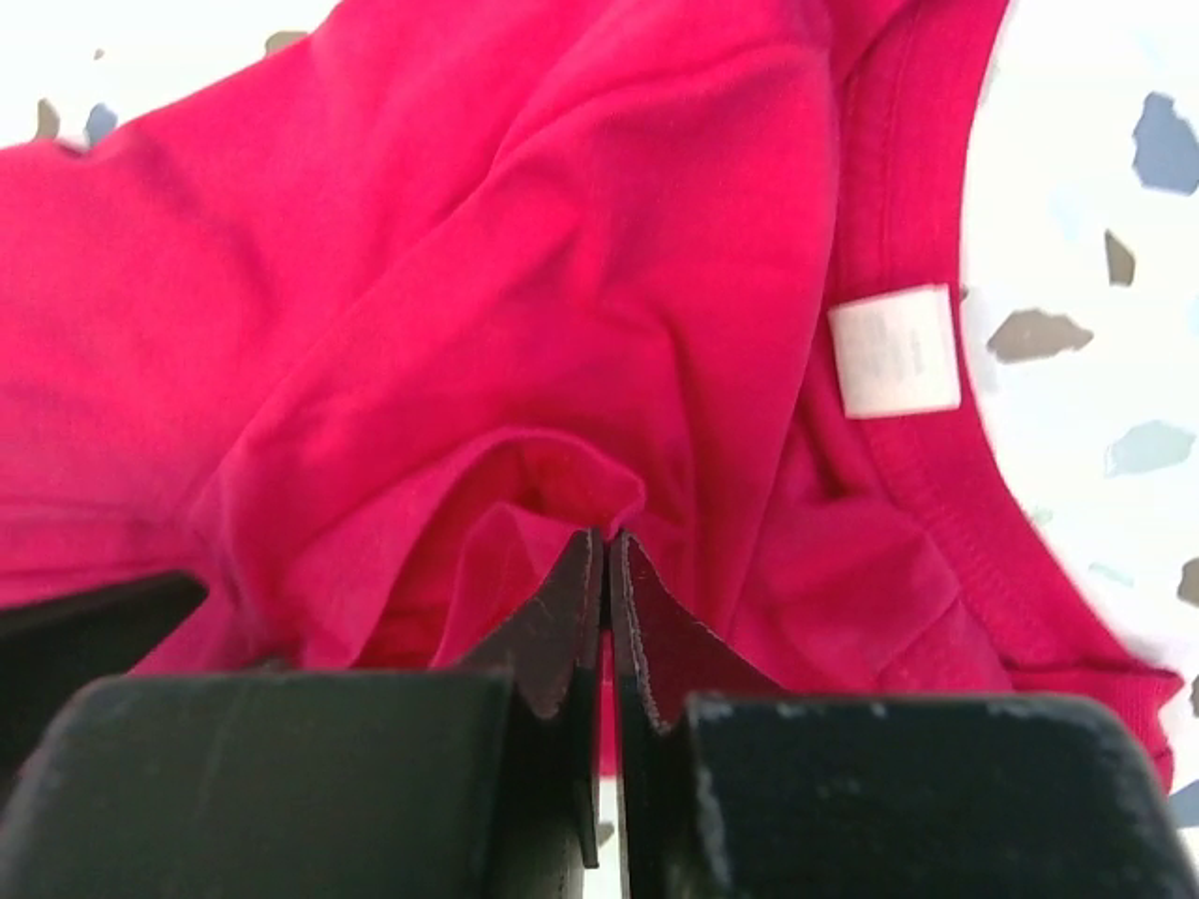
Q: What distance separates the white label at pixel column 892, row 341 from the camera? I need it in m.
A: 0.157m
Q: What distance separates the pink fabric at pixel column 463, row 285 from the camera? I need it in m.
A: 0.166m
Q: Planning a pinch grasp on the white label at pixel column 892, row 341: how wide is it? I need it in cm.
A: 2.5cm
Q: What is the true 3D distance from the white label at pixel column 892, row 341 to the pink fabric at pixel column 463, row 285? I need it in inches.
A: 3.7in
